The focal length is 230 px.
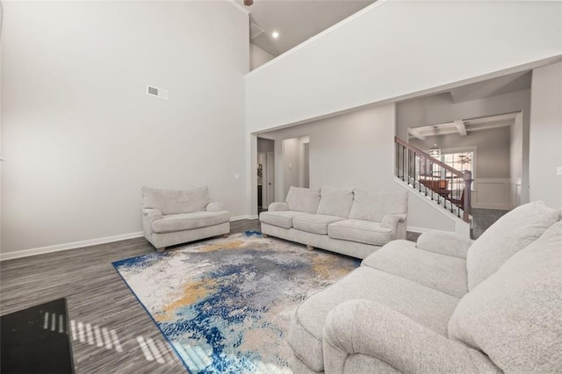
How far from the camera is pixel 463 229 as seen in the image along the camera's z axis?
3988mm

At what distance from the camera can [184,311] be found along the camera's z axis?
186cm

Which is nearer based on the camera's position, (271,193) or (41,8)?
(41,8)

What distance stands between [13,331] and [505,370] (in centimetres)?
273

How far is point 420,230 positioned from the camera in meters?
4.39

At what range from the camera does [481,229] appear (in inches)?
181

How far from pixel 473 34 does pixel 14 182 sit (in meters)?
6.12

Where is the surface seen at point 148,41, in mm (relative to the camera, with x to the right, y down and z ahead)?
(-2496, -2745, 4340)

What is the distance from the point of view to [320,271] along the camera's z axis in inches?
103

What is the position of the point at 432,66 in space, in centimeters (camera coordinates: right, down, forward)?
(195, -155, 296)

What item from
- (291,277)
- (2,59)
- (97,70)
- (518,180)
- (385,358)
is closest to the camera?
(385,358)

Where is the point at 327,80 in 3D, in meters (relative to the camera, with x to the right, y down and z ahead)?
(0.82, -1.89, 4.08)

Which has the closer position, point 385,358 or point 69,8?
point 385,358

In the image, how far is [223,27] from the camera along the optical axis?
17.9ft

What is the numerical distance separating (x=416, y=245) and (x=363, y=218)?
1291 mm

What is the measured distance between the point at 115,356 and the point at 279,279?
1.41 meters

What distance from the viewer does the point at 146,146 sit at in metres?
4.30

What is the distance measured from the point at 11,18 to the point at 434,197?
7129 mm

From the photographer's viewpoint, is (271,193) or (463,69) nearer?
(463,69)

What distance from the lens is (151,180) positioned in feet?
14.4

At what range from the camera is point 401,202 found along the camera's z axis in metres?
3.08

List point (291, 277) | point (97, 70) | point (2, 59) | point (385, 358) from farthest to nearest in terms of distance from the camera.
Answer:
1. point (97, 70)
2. point (2, 59)
3. point (291, 277)
4. point (385, 358)

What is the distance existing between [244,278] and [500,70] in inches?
142
